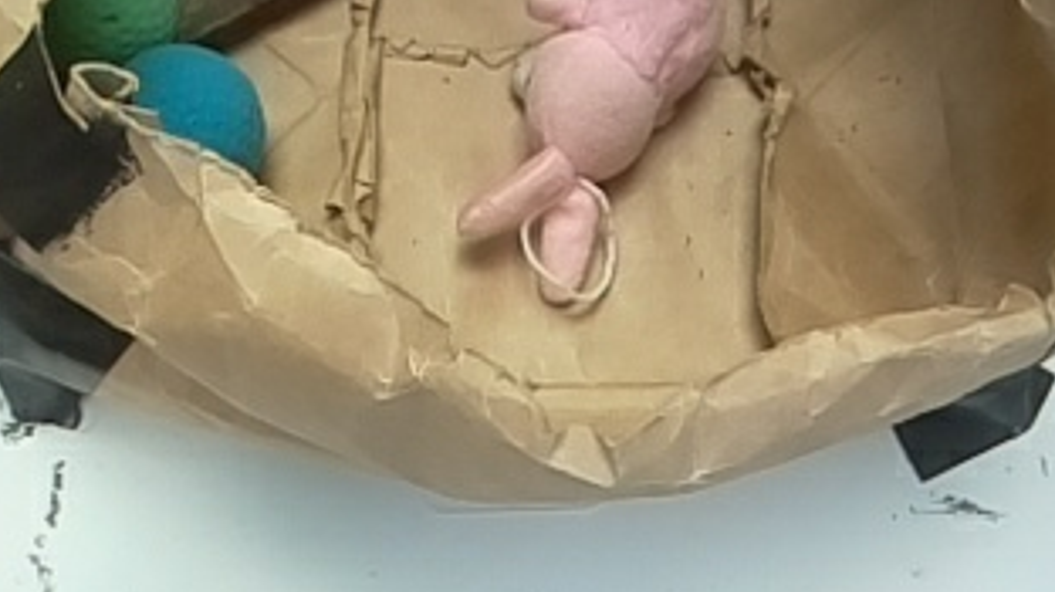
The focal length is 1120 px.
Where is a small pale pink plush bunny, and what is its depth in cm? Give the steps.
Location: (606, 79)
Endpoints: (523, 58), (665, 123)
Apparent size = sqrt((665 - 523)^2 + (123 - 58)^2) = 156 px
Real size ≈ 3.8 cm
Depth = focal length * real size / apparent size = 1120 * 3.8 / 156 = 27.3 cm
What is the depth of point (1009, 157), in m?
0.28
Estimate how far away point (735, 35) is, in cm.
29.6
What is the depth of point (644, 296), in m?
0.29
